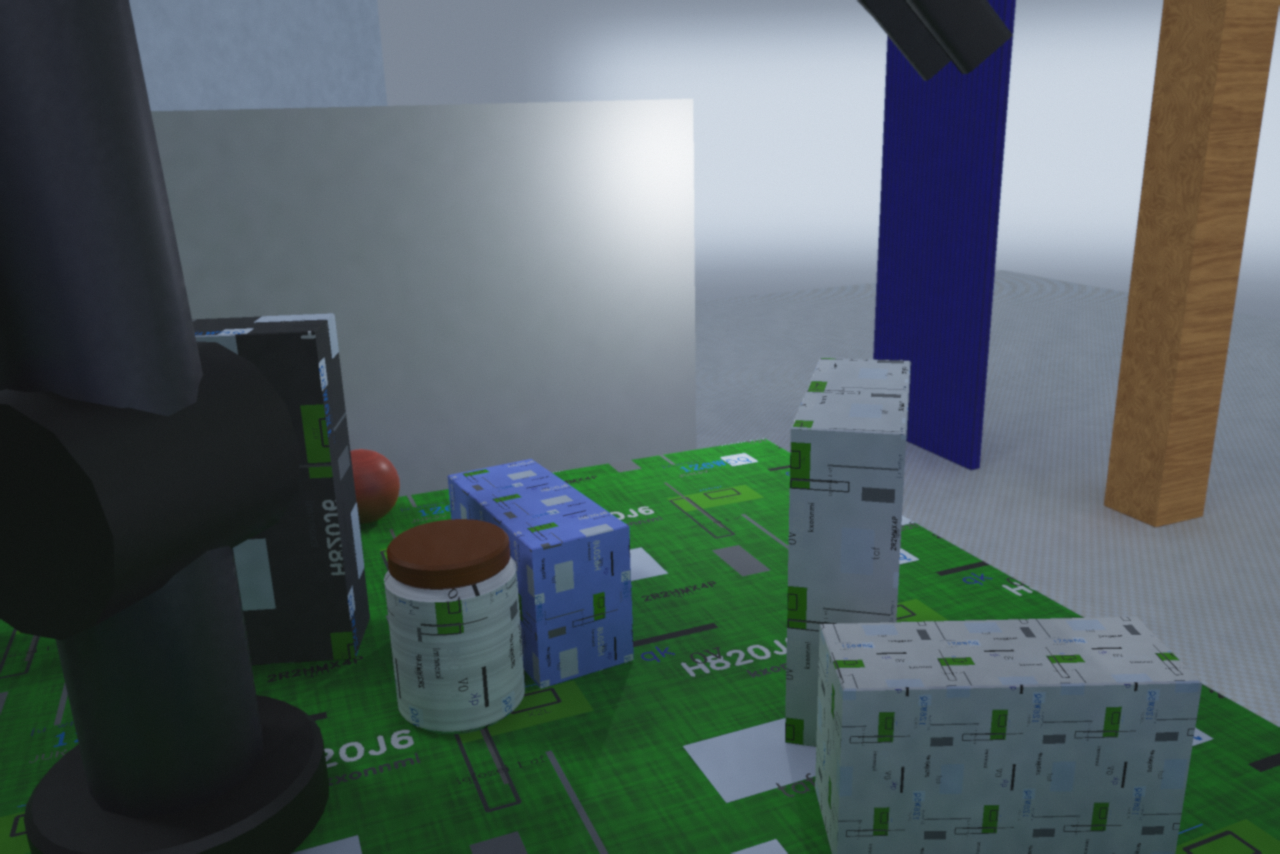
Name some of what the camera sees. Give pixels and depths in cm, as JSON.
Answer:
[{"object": "box", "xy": [557, 567], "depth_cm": 62.1}]

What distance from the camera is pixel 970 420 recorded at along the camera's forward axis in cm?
291.0

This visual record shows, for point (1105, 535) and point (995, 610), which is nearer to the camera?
point (995, 610)

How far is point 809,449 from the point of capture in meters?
0.521

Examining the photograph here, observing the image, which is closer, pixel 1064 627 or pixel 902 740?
pixel 902 740

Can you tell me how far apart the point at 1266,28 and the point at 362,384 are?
216.9 centimetres

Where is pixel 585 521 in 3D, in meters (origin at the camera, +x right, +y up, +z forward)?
(-0.035, -0.061, 0.647)

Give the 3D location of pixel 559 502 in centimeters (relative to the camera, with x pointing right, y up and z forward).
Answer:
(-5.4, -5.1, 68.0)

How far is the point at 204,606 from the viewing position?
46.8 centimetres

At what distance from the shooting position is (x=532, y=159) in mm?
1137

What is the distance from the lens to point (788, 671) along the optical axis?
562 mm

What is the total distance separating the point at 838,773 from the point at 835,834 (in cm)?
3.5

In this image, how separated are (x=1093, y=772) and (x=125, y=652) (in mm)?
442

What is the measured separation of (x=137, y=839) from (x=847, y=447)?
384mm

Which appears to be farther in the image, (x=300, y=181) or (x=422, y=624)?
(x=300, y=181)

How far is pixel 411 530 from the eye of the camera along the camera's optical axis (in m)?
0.609

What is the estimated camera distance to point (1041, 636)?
0.489m

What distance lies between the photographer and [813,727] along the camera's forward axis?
0.568 m
